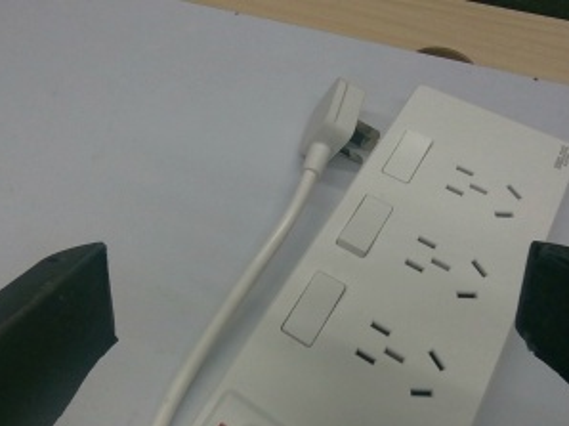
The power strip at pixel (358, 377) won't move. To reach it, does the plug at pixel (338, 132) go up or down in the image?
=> down
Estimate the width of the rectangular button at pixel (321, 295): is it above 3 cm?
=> no
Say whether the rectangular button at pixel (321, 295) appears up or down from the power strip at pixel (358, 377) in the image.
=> up
